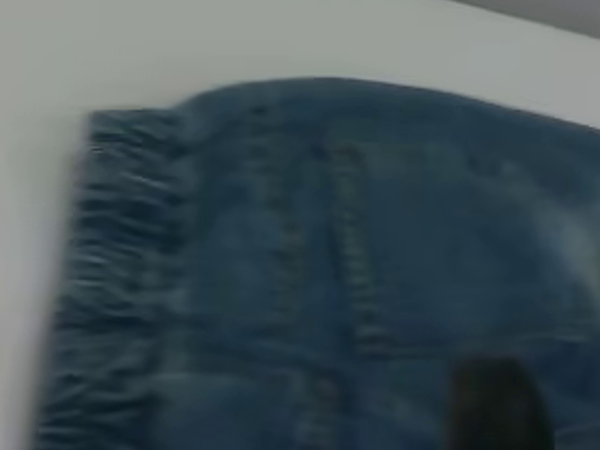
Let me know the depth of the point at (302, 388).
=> 52.9 cm.
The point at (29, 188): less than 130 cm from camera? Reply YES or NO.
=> YES.
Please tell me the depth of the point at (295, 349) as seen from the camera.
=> 54.0 cm.
